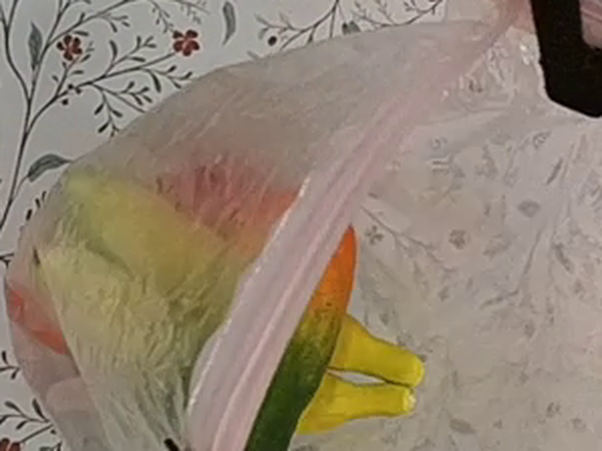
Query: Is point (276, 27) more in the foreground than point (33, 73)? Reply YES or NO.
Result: NO
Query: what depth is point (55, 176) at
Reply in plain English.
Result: 37.8 cm from the camera.
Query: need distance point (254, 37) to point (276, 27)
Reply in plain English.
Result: About 2.1 cm, straight-line.
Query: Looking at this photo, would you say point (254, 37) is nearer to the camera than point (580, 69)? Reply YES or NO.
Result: NO
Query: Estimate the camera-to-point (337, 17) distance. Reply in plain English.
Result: 49.3 cm from the camera.
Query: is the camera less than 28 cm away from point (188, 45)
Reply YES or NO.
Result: NO
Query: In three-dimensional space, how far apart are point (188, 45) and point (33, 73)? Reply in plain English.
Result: Somewhere around 10.5 cm.
